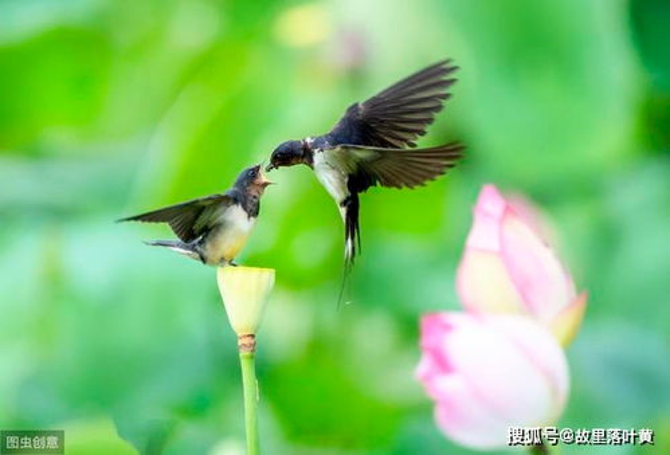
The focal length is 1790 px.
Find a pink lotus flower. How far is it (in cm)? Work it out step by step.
Location: (516, 267)
Opposite edges: (474, 208), (571, 340)
Size in pixels = √((571 - 474)² + (340 - 208)²) = 164 px
True size ≈ 12.0 cm
Distance from the camera = focal length · true size / size in pixels = 1790 · 12.0 / 164 = 131.0 cm
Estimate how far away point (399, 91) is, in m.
1.373
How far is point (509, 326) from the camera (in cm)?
132.8
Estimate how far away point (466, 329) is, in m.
1.393
